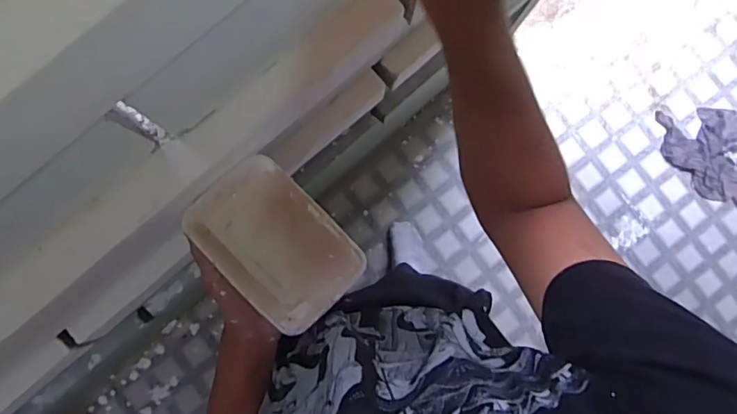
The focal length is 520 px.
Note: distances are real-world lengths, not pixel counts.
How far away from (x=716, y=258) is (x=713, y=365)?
5.360 feet

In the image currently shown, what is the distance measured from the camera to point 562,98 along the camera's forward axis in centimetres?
169.5

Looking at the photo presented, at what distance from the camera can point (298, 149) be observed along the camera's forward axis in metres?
0.795

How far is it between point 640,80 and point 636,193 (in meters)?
0.374

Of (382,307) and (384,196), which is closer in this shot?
(382,307)

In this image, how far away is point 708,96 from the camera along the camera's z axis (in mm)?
1707

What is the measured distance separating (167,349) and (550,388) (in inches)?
54.53

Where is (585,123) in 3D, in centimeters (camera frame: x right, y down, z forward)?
(69.6, -26.6, 167.9)

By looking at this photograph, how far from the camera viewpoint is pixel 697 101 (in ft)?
5.580

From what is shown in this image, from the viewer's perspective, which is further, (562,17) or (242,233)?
(562,17)

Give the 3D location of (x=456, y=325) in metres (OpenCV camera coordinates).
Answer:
(0.087, 0.118, 0.520)

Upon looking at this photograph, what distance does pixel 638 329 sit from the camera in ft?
1.003

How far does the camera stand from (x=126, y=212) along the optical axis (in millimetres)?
511

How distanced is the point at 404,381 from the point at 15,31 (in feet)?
1.136

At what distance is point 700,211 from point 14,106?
1854 mm

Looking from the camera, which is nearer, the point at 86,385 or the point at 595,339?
the point at 595,339

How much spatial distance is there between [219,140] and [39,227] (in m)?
0.185

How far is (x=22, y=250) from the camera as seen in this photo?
0.497 m

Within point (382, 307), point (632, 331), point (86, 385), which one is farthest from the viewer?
point (86, 385)

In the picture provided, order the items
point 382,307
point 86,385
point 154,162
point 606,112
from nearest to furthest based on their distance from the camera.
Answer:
point 154,162 → point 382,307 → point 86,385 → point 606,112

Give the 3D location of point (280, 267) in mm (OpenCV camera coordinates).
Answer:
(-94, 64, 559)

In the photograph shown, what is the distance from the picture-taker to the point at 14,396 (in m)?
0.742

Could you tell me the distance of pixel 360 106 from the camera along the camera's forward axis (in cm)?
83.8
